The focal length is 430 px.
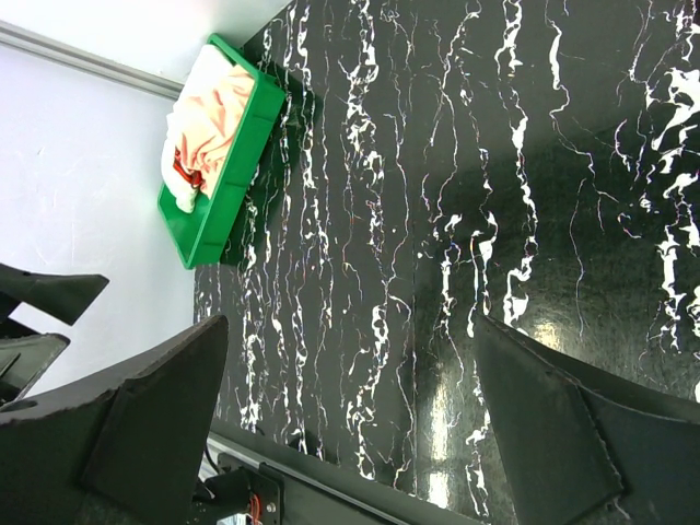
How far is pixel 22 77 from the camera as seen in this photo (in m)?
0.770

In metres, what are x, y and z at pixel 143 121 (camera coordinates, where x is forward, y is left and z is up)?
(0.909, 0.450, 0.311)

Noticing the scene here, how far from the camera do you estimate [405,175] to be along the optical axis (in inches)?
19.32

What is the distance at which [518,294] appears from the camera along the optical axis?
383 mm

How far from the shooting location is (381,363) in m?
0.499

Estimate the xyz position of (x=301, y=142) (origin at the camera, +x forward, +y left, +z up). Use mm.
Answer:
(648, 80, 188)

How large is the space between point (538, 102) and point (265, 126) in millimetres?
449

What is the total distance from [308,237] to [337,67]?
0.794 feet

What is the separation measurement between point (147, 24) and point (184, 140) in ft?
0.711

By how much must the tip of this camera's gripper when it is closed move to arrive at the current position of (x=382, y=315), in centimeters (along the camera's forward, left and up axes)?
(35.4, -3.4, -3.7)

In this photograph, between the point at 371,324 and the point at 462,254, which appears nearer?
the point at 462,254

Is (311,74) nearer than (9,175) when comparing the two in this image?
Yes

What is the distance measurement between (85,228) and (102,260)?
0.070 m

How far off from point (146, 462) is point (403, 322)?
0.402 m

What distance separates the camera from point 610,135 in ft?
1.100

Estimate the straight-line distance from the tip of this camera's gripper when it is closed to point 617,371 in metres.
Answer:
0.271

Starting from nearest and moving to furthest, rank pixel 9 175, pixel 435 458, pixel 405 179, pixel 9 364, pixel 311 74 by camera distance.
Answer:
pixel 9 364
pixel 435 458
pixel 405 179
pixel 311 74
pixel 9 175

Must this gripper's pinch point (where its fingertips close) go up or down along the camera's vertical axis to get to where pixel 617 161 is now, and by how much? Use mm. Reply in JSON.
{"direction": "up", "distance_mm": 102}

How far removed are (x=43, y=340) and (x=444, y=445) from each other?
0.372 m

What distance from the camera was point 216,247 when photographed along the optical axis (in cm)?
78.6

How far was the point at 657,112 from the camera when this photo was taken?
313 millimetres

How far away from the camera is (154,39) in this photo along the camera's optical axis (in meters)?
0.800

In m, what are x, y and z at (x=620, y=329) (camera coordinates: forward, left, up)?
(0.321, -0.202, -0.047)

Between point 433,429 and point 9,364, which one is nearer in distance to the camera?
point 9,364

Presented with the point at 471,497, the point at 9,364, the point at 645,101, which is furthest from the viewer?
the point at 471,497

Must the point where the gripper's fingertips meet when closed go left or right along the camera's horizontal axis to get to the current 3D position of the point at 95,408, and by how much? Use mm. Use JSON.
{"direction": "left", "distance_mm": 43}

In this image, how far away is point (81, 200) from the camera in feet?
2.707
